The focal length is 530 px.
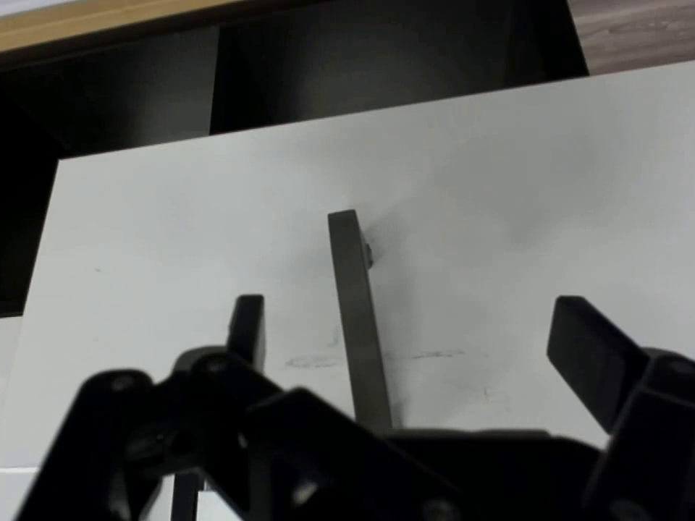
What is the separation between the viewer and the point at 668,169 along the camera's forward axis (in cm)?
22.9

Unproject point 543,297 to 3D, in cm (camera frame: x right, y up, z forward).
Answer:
(7.6, -1.4, 21.3)

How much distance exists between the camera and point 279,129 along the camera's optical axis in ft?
0.882

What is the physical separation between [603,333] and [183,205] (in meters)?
0.194

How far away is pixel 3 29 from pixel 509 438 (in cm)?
82.7

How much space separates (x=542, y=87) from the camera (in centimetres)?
25.6

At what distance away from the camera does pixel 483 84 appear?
2.508 feet

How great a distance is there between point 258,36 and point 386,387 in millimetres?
577

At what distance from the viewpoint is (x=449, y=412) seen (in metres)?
0.199

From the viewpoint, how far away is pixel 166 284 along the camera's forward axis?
24.2 cm

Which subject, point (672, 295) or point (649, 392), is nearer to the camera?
point (649, 392)

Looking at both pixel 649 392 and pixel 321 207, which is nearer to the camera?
pixel 649 392

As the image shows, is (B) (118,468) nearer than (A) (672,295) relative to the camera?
Yes

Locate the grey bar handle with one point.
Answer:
(357, 311)

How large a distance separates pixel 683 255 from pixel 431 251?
0.309ft

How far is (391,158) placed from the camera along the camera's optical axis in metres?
0.251

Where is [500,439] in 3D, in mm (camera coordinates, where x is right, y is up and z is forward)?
(27, -32, 98)

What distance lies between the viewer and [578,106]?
0.814 ft
